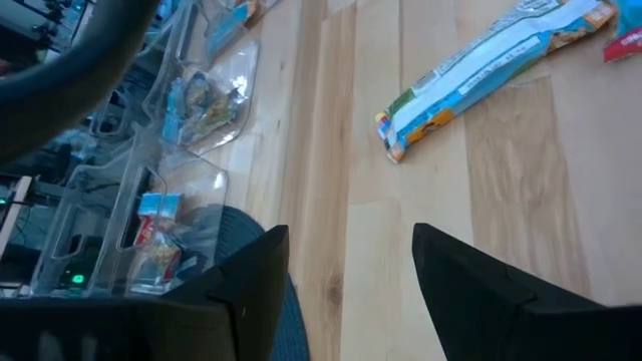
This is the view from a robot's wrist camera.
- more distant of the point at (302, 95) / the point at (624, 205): the point at (302, 95)
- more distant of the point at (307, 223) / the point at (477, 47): the point at (307, 223)
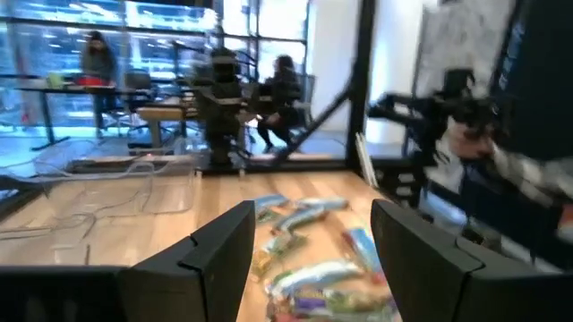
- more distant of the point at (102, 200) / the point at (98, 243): the point at (102, 200)
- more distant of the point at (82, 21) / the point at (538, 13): the point at (82, 21)
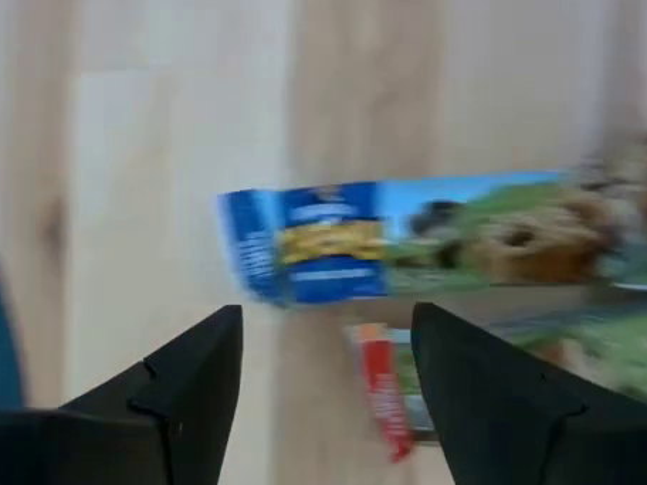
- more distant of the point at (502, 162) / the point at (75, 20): the point at (75, 20)
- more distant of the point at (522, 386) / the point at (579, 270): the point at (579, 270)
